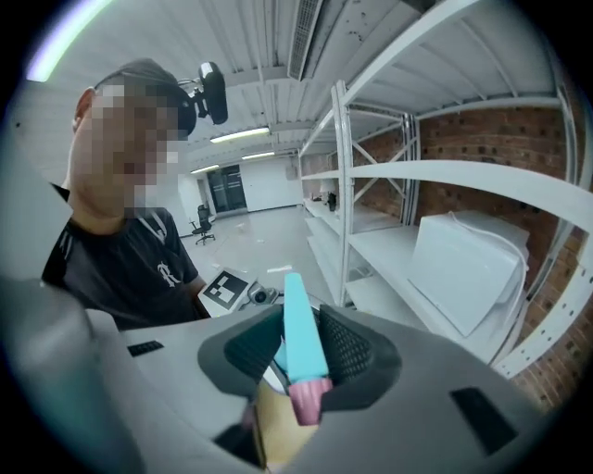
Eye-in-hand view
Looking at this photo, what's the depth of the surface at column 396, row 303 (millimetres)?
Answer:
820 millimetres
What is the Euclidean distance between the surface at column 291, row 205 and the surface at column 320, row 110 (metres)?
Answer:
5.270 metres
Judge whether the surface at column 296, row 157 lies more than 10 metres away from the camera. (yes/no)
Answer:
no
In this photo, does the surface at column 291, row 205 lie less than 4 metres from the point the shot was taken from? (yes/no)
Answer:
no
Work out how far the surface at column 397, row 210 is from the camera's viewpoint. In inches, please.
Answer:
46.8 inches
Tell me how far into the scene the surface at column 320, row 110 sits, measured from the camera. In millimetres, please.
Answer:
2432 millimetres
